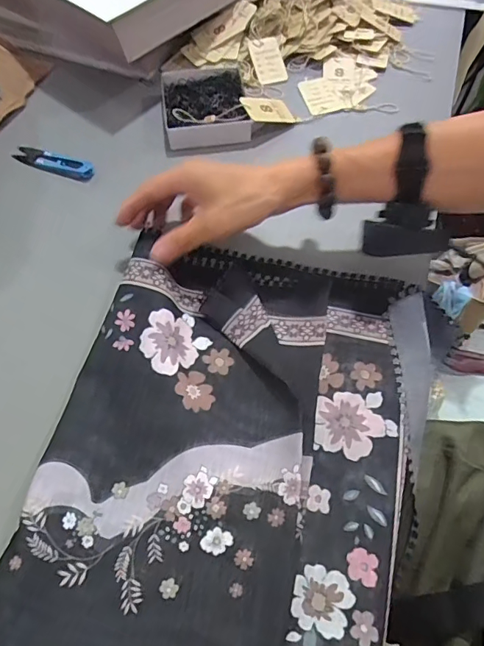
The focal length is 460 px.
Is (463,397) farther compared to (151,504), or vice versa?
(463,397)

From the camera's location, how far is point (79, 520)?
0.34 metres

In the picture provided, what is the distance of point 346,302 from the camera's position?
17.11 inches

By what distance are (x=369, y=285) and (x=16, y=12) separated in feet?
1.97

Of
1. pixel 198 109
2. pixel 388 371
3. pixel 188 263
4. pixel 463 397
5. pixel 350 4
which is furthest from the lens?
pixel 463 397

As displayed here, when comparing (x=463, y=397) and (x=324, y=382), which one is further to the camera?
(x=463, y=397)

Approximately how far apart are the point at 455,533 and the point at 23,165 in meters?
0.59

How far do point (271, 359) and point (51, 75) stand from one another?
48.9 centimetres

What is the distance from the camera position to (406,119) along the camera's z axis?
0.59 m

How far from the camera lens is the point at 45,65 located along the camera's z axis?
0.61 m

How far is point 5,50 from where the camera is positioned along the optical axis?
601mm

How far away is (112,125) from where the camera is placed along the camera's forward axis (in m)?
0.56

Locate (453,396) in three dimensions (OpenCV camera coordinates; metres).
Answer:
(0.504, 0.174, 1.106)

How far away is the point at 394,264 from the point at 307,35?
0.37m

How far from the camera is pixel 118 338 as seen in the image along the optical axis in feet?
1.31

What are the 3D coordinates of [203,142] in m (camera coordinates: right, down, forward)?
(-0.044, -0.206, 0.531)

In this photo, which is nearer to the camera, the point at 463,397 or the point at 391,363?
the point at 391,363

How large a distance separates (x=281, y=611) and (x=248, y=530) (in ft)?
0.18

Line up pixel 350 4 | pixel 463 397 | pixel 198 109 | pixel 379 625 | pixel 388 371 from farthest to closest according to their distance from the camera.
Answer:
pixel 463 397 → pixel 350 4 → pixel 198 109 → pixel 388 371 → pixel 379 625

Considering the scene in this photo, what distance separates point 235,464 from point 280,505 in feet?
0.15

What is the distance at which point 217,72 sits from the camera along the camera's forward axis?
22.65 inches

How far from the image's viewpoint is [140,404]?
37.7 centimetres

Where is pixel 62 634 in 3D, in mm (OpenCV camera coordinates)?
(-117, 203, 303)
